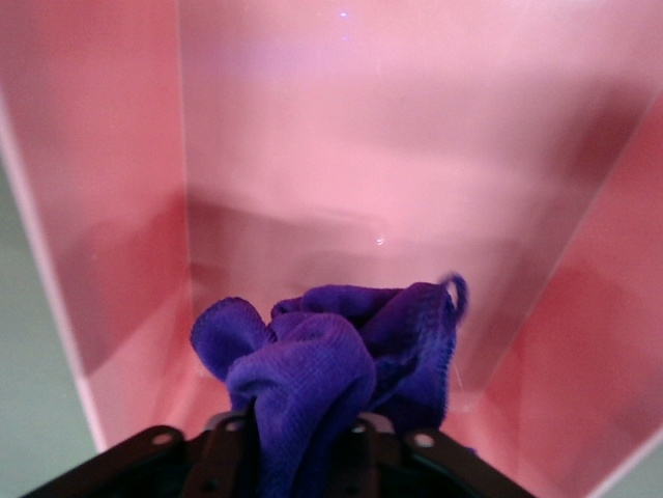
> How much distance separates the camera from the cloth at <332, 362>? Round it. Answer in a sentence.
I'd estimate 11 cm.
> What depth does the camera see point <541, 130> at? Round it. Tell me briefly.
19 cm, roughly.
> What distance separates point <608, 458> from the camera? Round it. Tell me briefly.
About 18 cm.
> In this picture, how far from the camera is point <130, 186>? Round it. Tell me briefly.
Roughly 17 cm.
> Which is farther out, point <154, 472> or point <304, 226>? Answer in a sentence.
I think point <304, 226>.
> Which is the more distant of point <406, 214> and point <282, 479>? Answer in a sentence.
That's point <406, 214>.
